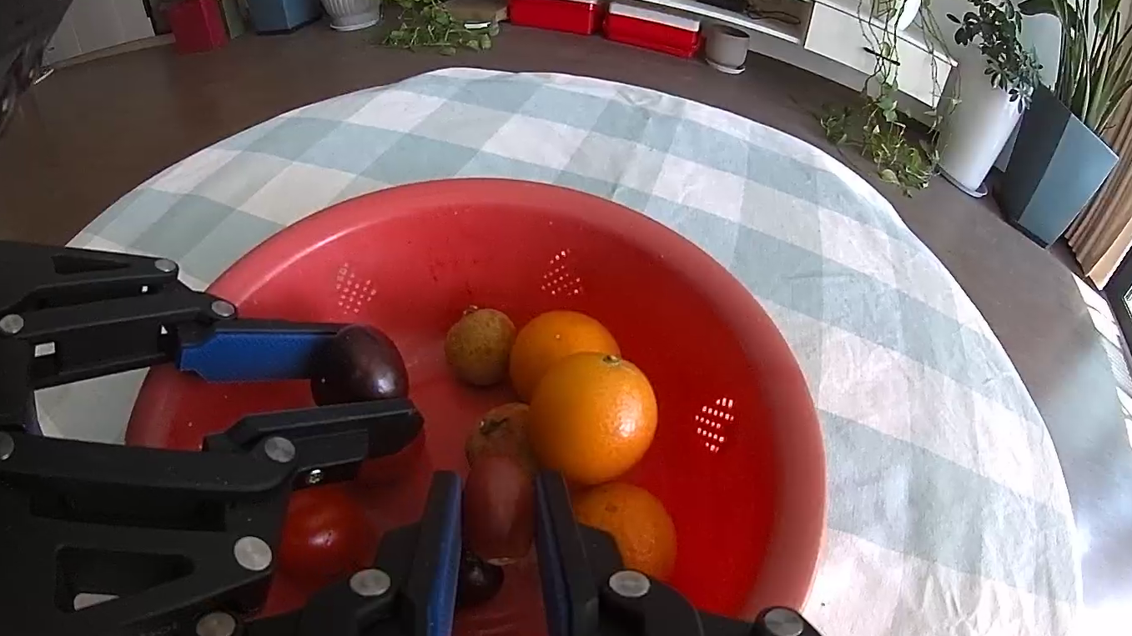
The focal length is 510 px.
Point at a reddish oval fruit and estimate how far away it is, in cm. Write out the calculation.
Position in the image: (500, 484)
Edge pixels: (496, 562), (499, 454)
Apparent size = √((499 − 496)² + (562 − 454)²) = 108 px
Physical size ≈ 2.6 cm
Distance = focal length × physical size ÷ apparent size = 510 × 2.6 ÷ 108 = 12.3 cm
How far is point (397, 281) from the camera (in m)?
0.195
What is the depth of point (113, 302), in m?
0.111
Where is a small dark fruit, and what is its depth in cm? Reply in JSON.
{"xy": [356, 363], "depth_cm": 14.0}
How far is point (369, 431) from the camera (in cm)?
13.2
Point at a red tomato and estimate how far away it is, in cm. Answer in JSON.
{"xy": [328, 537], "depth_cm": 13.7}
